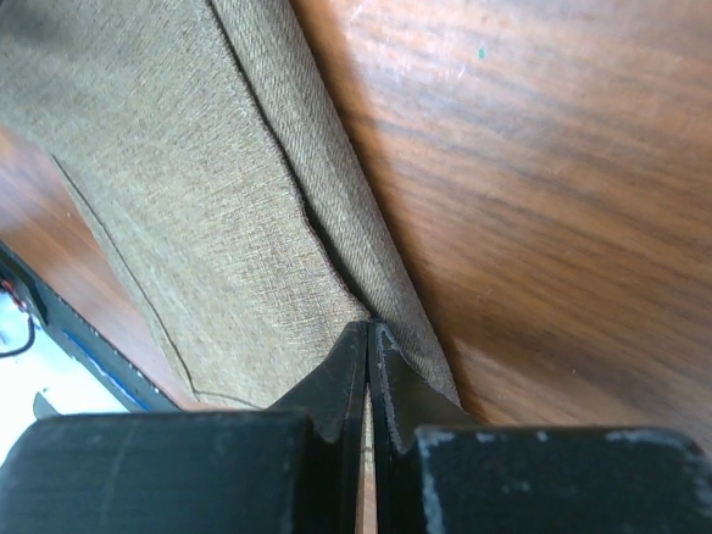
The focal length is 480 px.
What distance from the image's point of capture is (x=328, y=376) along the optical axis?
0.10 metres

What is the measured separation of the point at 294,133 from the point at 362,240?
3.7 centimetres

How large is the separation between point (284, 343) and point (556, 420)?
0.11 meters

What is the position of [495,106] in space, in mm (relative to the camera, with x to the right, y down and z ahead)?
(31, -36, 106)

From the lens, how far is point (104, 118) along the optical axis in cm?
21.5

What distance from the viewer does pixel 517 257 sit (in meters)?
0.12

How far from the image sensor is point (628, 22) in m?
0.08

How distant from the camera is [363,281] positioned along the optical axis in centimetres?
15.1

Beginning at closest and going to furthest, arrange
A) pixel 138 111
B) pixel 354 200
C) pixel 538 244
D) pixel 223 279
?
1. pixel 538 244
2. pixel 354 200
3. pixel 138 111
4. pixel 223 279

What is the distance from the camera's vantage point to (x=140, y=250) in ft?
0.90

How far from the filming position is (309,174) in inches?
5.71

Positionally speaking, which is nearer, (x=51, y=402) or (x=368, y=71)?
(x=368, y=71)

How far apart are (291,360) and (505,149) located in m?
0.14

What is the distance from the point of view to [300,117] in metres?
0.14

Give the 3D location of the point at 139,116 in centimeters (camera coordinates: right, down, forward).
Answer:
(-8.7, -6.0, 19.5)

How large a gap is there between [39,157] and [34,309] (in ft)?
0.98

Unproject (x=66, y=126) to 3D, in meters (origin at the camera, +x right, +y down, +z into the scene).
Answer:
(-0.142, -0.069, 0.238)

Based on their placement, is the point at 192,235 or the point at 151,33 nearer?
the point at 151,33

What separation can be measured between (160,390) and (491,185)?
383mm

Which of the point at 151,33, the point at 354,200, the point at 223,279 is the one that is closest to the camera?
the point at 354,200

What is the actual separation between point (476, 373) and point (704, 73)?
102mm

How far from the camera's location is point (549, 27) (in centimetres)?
9.2

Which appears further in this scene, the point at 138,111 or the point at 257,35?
the point at 138,111
